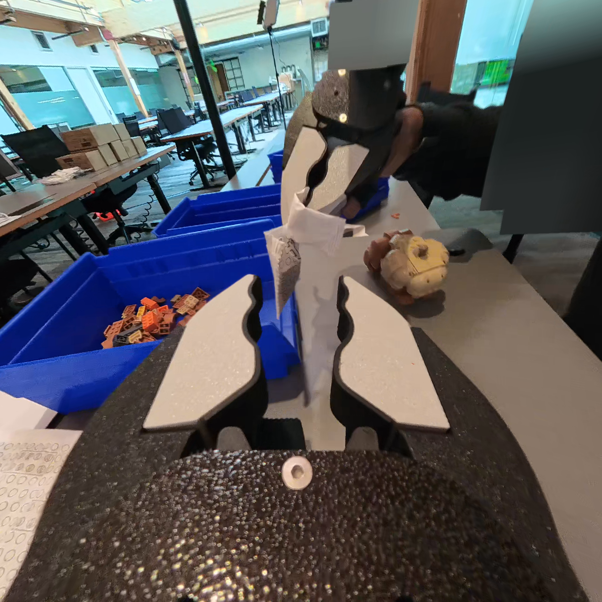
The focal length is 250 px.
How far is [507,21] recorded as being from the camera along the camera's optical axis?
2.542m

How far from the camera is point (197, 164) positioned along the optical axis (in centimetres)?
373.1

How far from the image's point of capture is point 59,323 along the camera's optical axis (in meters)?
0.308

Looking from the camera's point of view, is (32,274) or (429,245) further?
(32,274)

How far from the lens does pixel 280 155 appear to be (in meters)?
0.715

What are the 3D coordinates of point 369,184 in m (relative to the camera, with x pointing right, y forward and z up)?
(0.060, 0.221, 0.102)

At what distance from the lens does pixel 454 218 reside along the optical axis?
2111 mm

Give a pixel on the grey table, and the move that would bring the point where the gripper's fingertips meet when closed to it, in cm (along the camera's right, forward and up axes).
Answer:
(488,358), offset (19.9, 12.5, -7.2)

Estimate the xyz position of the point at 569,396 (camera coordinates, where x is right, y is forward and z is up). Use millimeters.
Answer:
(243, 229, -86)

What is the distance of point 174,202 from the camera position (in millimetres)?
3679

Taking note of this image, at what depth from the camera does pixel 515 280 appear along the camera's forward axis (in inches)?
13.66

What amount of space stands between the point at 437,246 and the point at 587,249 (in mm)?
2104

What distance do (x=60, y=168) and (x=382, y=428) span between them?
10.418ft

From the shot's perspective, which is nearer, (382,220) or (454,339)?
(454,339)

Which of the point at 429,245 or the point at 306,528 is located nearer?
the point at 306,528

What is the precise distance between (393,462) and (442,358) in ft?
0.136

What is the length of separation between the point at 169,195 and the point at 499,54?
4555 millimetres

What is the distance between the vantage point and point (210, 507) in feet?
0.145
